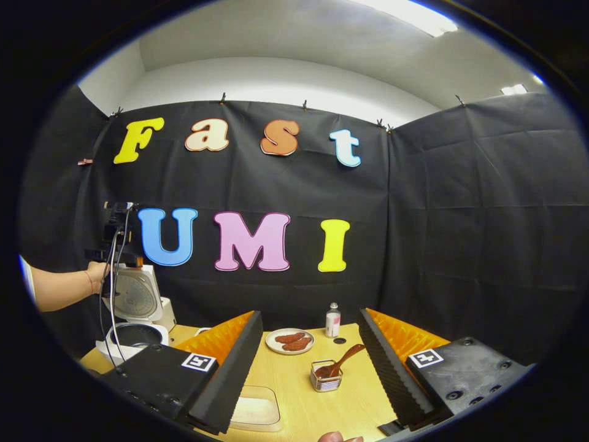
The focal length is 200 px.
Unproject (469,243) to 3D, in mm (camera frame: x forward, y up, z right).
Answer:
(612, -110, 784)

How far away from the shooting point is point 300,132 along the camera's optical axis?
3.328 ft

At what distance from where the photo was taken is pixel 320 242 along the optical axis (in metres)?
0.981

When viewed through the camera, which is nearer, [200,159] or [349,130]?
[200,159]

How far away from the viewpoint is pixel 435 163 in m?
0.815

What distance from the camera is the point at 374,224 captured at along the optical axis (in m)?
1.063

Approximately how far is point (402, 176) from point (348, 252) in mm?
615

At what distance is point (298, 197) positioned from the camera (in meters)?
0.980

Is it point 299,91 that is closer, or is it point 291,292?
point 291,292

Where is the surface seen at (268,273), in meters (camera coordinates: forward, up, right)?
(0.911, -0.287, -0.129)

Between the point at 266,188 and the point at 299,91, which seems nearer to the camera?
the point at 266,188

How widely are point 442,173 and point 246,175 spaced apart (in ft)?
3.336

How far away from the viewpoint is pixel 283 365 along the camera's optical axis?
0.503 m

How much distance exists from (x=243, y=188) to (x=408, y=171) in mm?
935

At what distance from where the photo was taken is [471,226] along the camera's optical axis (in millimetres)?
615

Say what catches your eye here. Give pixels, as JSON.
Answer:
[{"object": "chopstick holder", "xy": [326, 377]}]

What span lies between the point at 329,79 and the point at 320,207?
1248mm

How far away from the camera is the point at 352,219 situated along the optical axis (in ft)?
3.388
